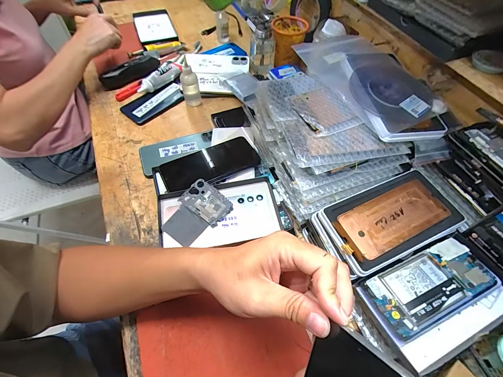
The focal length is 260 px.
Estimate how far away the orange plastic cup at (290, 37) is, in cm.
65.0
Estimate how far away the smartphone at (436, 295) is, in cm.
32.2
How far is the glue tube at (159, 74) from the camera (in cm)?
61.3
